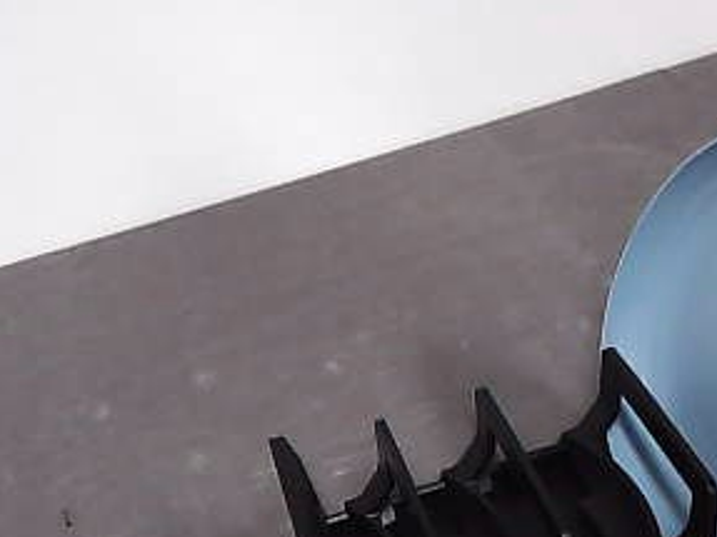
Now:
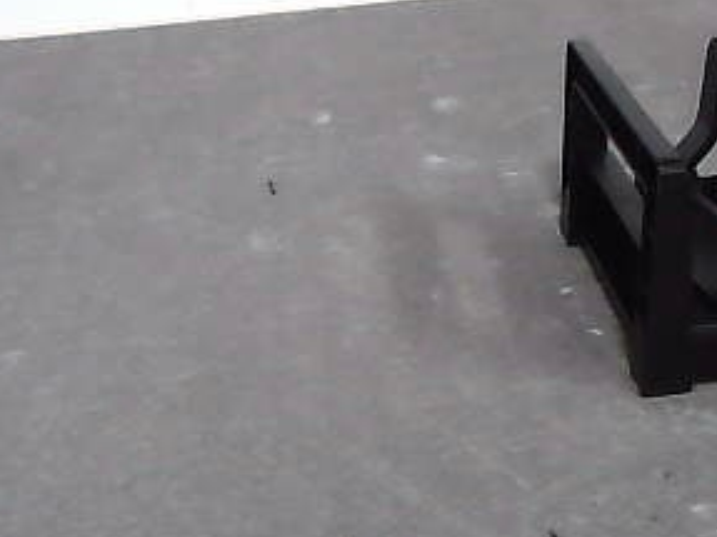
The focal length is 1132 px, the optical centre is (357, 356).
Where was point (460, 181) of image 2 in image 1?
[219, 488]
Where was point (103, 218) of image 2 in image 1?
out of view
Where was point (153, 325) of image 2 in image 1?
out of view
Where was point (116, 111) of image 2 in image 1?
out of view
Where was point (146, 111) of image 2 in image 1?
out of view
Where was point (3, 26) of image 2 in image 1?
out of view
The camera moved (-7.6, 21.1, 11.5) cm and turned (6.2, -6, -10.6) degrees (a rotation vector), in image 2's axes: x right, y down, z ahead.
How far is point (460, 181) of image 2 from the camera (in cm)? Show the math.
Match in image 1: (219, 488)
Lens distortion: small
Without the rotation = (219, 488) rotated by (-6.2, 6, 10.6) degrees = (303, 595)
Disparity in y = 595 - 181 = 414 px
Pixels from centre = 595 - 356 = 239 px
Depth = (focal length * move down - pixels from centre * move ahead) / disparity = (1132 * 21.1 - 239 * 11.5) / 414 = (23885.2 - 2748.5) / 414 = 21136.7 / 414 = 51.1 cm
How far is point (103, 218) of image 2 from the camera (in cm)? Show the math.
Match in image 1: out of view, so can't triangulate
Depth by eye ~ 50.4 cm
